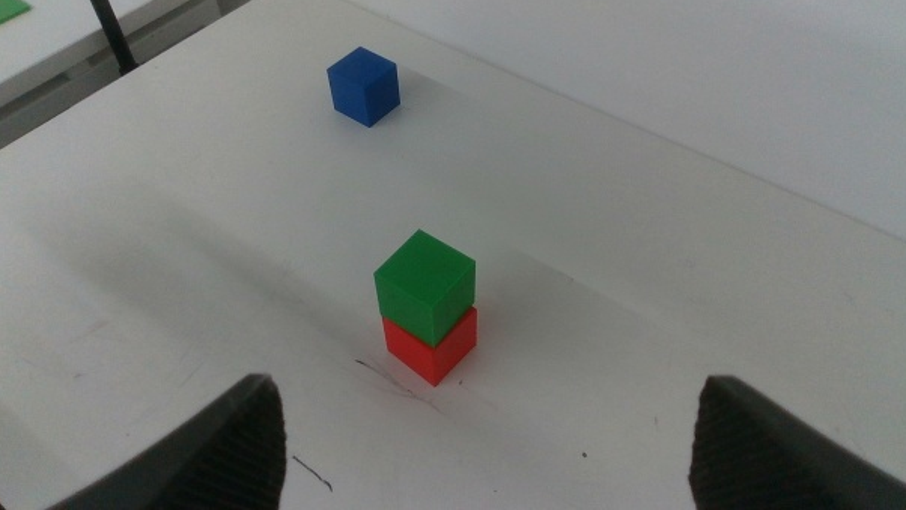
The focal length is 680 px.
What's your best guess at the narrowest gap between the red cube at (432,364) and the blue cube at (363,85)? 25.9 cm
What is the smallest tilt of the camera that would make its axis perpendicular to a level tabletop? 39 degrees
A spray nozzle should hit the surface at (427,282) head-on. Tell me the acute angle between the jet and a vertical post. 3 degrees
